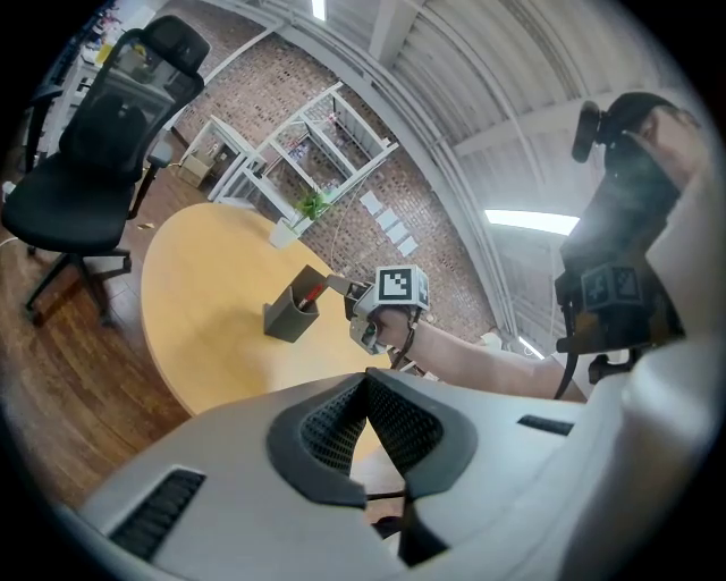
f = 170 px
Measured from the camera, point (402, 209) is 7.6 feet away.
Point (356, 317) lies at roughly 1.1 feet from the camera.
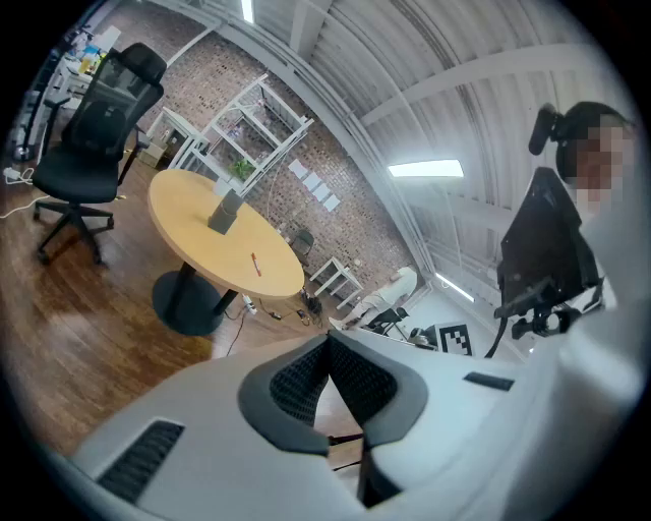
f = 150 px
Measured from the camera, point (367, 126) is 6.5 feet away.
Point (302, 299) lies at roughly 7.4 feet from the camera.
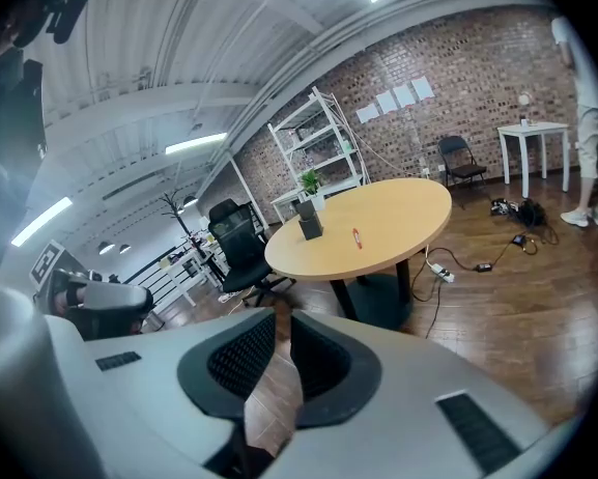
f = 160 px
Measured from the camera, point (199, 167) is 12.3 feet away.
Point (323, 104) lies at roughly 5.1 feet from the camera.
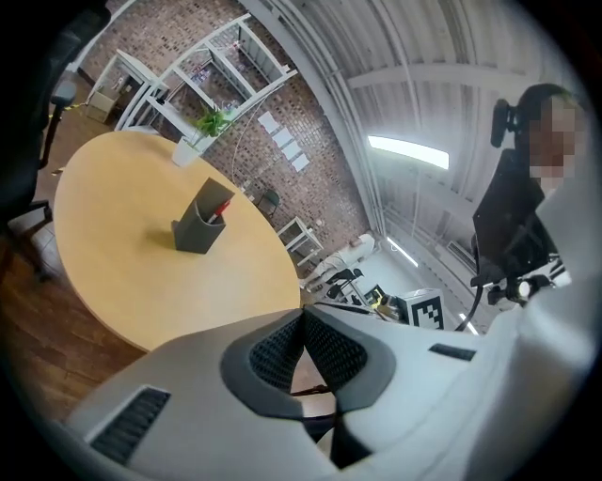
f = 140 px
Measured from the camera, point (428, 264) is 9.4 feet away.
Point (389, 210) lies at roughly 10.7 feet from the camera.
